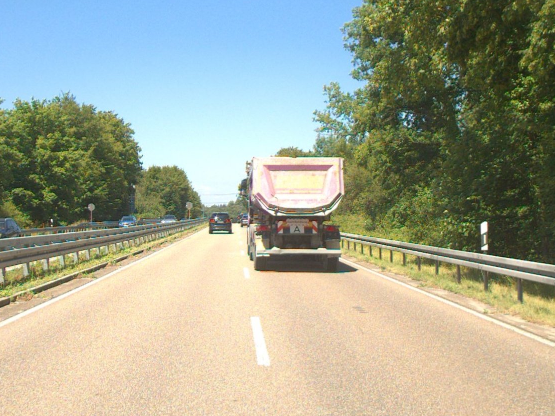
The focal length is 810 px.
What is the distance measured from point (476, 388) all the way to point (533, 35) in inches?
359

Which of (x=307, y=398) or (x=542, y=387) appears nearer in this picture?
(x=307, y=398)

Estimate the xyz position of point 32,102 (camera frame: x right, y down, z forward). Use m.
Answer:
(-22.98, -9.40, 74.60)

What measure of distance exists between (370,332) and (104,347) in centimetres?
361

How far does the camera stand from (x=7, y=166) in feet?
194

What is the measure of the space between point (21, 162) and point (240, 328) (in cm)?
6234

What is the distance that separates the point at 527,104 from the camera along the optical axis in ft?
80.5

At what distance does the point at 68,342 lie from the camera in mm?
9779

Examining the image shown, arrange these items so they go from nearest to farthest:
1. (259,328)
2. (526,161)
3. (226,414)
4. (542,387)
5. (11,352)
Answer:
1. (226,414)
2. (542,387)
3. (11,352)
4. (259,328)
5. (526,161)

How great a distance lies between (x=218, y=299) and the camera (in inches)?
598

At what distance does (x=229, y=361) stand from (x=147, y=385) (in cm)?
150

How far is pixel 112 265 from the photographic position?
24.7 metres

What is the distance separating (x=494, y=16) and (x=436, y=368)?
12.2m

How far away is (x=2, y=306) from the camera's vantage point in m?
13.3

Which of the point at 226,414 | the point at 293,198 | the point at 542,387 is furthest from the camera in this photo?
the point at 293,198

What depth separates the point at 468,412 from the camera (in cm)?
655

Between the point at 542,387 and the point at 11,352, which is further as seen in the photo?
the point at 11,352

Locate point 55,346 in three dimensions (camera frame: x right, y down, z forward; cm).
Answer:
(-264, 157, 947)

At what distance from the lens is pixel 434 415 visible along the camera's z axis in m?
6.44

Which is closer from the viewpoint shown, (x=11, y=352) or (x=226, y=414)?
(x=226, y=414)

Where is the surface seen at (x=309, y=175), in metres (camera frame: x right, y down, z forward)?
(0.85, -0.83, 21.57)

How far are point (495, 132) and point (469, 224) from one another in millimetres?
2702

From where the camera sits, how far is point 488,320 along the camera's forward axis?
12597 millimetres
